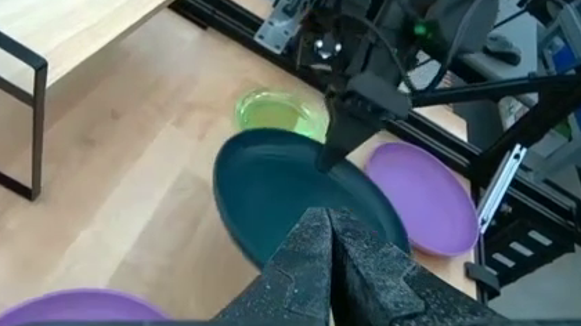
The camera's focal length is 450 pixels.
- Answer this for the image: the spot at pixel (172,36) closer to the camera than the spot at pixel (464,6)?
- no
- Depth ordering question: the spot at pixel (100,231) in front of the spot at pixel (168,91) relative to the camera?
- yes
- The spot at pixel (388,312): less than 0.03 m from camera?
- no
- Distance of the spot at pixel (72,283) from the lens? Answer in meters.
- 0.387 m
